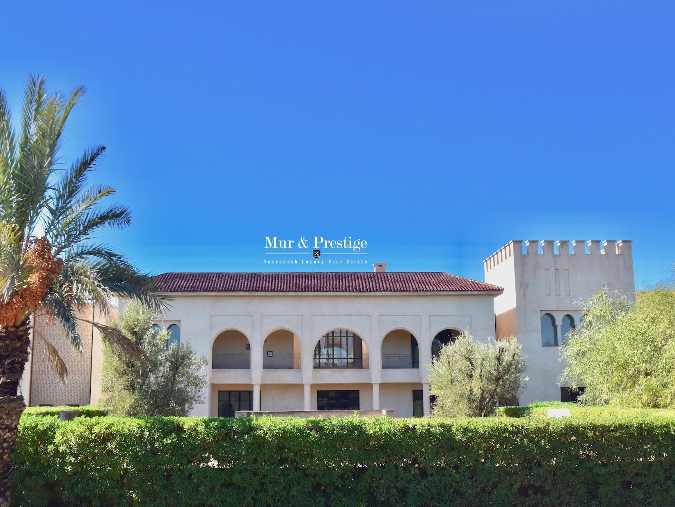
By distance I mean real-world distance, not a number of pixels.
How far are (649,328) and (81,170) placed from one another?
14.1 m

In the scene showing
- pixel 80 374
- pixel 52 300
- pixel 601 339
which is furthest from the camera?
pixel 80 374

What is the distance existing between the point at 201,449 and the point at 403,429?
3.40 meters

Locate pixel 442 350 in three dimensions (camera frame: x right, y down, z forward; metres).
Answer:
(3.81, 3.53, 22.61)

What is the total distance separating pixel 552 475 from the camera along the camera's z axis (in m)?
10.5

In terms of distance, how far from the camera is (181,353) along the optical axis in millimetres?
19227

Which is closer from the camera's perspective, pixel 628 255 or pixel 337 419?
pixel 337 419

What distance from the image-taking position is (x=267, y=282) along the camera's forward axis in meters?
30.1

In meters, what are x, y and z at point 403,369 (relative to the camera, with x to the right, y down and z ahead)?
(3.10, 5.45, 29.08)

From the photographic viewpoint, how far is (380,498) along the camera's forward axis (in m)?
10.2

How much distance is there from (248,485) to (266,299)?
19.2 meters

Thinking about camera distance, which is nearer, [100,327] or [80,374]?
[100,327]

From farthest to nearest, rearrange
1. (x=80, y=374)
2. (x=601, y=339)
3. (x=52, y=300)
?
(x=80, y=374)
(x=601, y=339)
(x=52, y=300)

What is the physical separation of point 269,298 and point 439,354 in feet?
27.9

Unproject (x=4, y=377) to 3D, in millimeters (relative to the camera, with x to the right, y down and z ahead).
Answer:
(-5336, 1983, 9677)

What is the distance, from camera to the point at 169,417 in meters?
10.8

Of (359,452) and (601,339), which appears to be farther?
(601,339)

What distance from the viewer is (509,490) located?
10.4m

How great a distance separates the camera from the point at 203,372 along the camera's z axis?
27625 mm

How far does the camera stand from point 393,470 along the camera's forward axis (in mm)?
10262

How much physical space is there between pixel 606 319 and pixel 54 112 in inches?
878

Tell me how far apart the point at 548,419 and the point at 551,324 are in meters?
20.3

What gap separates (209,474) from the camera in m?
10.1
